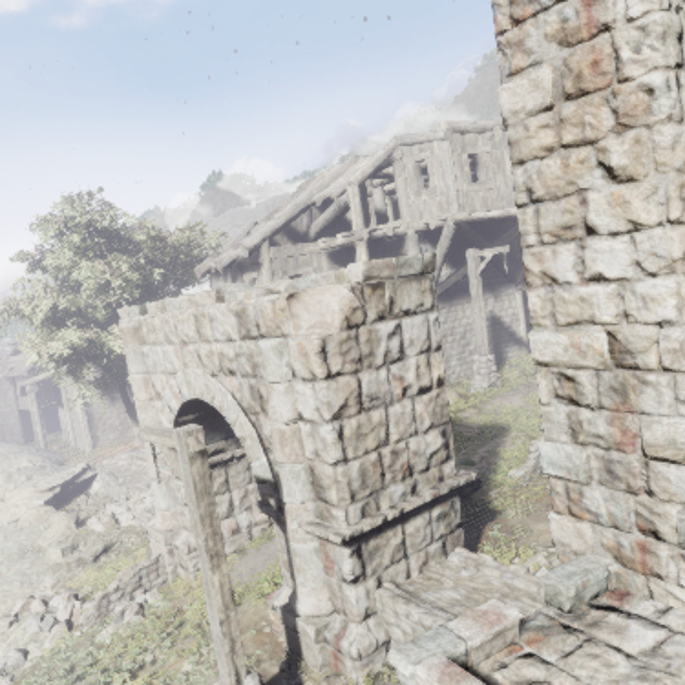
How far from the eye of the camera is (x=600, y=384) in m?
5.20

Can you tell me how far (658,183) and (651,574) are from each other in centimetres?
316

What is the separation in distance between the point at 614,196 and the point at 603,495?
8.27 ft

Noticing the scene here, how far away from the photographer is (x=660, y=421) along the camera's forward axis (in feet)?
16.0

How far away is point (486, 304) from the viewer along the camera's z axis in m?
23.8

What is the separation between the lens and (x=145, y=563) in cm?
1278

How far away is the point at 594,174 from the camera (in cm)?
494

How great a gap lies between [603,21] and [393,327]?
4.99 metres

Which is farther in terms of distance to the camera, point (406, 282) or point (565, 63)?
point (406, 282)

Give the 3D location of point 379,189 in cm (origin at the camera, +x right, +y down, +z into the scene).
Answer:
(144, -668, 2688)

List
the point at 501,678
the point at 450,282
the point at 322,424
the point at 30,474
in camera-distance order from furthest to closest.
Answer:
1. the point at 30,474
2. the point at 450,282
3. the point at 322,424
4. the point at 501,678

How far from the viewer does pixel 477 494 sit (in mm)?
12813

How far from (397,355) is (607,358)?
4.25 meters

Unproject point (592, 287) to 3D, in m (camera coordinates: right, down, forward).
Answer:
(2.01, -0.42, 5.10)

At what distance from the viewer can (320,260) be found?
22.8m

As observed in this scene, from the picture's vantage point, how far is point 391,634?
857cm

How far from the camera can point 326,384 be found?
8.19m

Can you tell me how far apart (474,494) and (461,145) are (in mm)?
12343

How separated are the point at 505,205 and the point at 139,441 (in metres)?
22.3

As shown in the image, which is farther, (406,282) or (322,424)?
(406,282)

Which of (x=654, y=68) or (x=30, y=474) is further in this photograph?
(x=30, y=474)

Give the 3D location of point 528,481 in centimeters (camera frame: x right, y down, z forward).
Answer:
(399, 309, 1313)

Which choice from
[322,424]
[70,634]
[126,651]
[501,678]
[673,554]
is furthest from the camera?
[70,634]
